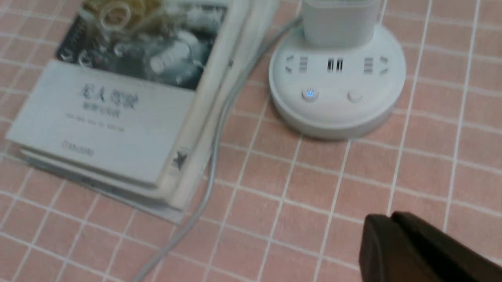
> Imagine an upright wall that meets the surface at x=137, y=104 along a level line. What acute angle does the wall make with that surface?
88°
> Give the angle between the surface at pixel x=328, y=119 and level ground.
17°
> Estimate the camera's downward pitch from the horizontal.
67°
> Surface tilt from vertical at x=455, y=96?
90°
